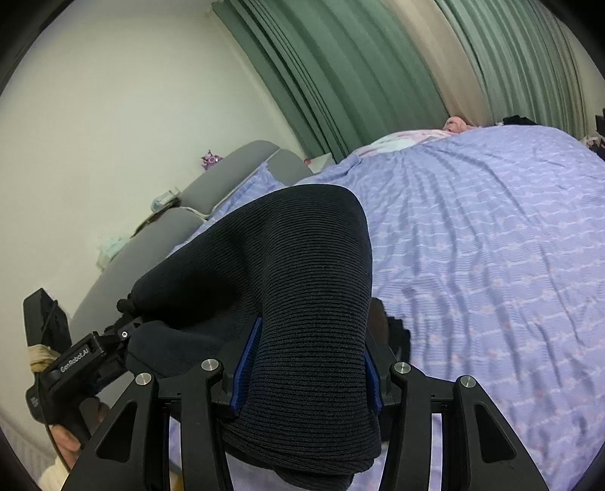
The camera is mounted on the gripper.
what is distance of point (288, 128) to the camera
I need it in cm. 209.9 centimeters
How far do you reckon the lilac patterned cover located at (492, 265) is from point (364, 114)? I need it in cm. 187.6 centimeters
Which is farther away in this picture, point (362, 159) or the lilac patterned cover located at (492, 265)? point (362, 159)
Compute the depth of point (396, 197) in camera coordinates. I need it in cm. 77.9 centimeters
